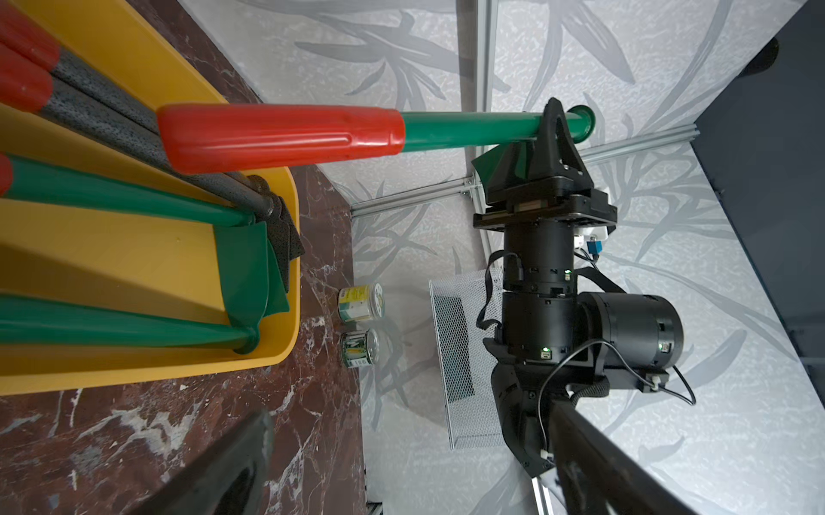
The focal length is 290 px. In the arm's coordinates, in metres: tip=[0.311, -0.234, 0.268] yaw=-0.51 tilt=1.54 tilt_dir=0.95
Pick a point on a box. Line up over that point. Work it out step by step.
Box: pixel (134, 370)
Going straight down, the gripper lands: left of the picture
Offset right in the picture ≈ 0.015 m
Offset up in the picture ≈ 0.062 m
Picture right, in the arm's axes = (cos(yaw), sin(yaw)) = (cos(-0.51), sin(-0.51)) = (0.873, -0.488)
Picture up, in the arm's axes = (-sin(yaw), cos(yaw)) = (0.488, 0.873)
Move = offset right × picture right + offset up × picture up = 0.015 × (0.873, -0.488) + 0.062 × (0.488, 0.873) = (0.043, 0.047) m
New position = tip + move = (0.311, -0.234) + (0.043, 0.047) = (0.354, -0.187) m
Length of the move = √(0.043² + 0.047²) = 0.064 m
Lined up to begin with (within 0.02 m)? 0.064 ≥ 0.02, so no
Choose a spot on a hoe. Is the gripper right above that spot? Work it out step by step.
Hoe: pixel (276, 135)
Going straight down, the gripper lands: left of the picture
Offset right in the picture ≈ -0.079 m, after correcting for the viewing angle (in raw pixels, the point is right of the landing spot)
Offset up in the picture ≈ 0.084 m
Picture right, in the arm's axes = (cos(yaw), sin(yaw)) = (cos(-0.51), sin(-0.51)) = (0.873, -0.488)
Picture up, in the arm's axes = (-sin(yaw), cos(yaw)) = (0.488, 0.873)
Move = offset right × picture right + offset up × picture up = -0.079 × (0.873, -0.488) + 0.084 × (0.488, 0.873) = (-0.028, 0.112) m
New position = tip + move = (0.311, -0.234) + (-0.028, 0.112) = (0.283, -0.122) m
Length of the move = √((-0.028)² + 0.112²) = 0.115 m
Lined up (within 0.02 m)? 0.115 ≥ 0.02, so no
